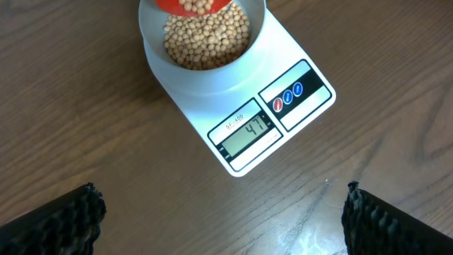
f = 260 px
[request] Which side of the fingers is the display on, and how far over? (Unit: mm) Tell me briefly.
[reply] Just about 32 mm to the right.
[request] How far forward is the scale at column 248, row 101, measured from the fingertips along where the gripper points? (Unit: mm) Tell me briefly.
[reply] I'd say 192 mm.
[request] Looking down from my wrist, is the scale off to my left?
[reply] Nope.
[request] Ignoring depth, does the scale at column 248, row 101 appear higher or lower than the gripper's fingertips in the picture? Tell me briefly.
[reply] The scale at column 248, row 101 is higher in the picture.
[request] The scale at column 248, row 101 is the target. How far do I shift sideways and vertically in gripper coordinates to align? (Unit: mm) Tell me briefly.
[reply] Shift 27 mm to the right and 43 mm down.
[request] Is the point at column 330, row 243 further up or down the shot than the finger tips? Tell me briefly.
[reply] In the shot, the point at column 330, row 243 appears further down.
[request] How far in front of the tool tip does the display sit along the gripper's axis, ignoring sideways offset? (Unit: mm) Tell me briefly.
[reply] Around 178 mm forward.
